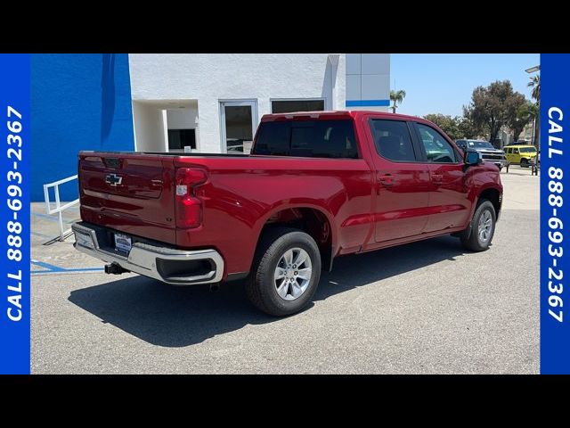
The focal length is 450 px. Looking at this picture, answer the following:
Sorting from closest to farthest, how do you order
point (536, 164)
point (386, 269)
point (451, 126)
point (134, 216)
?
point (134, 216) < point (386, 269) < point (536, 164) < point (451, 126)

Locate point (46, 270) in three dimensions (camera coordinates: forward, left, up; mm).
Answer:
(6133, 3260, -774)

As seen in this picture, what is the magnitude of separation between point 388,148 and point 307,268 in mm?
1924

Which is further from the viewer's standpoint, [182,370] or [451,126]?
[451,126]

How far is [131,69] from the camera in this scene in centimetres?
1202

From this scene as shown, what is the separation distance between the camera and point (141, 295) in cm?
511

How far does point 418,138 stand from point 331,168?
6.16 feet

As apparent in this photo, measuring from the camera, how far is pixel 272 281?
419 cm

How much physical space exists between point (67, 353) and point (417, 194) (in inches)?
167

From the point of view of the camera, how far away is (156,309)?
466 centimetres

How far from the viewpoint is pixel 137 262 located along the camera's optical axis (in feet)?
12.6

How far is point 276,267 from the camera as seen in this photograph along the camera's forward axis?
4227mm

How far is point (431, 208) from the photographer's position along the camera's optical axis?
5.96m

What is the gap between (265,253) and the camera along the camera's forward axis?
4133 mm

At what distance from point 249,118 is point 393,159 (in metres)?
7.58

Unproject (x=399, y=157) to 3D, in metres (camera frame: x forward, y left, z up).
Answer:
(5.57, -1.42, 0.70)

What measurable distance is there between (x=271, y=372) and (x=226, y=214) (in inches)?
51.5

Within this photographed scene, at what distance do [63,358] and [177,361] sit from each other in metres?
0.92

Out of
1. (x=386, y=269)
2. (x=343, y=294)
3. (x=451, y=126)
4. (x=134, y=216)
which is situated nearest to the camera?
(x=134, y=216)

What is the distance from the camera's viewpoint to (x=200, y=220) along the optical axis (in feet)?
11.9

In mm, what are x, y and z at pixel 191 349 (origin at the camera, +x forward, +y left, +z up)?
(3760, 788, -1139)

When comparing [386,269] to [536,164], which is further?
[536,164]

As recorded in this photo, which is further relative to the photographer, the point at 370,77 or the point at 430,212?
the point at 370,77
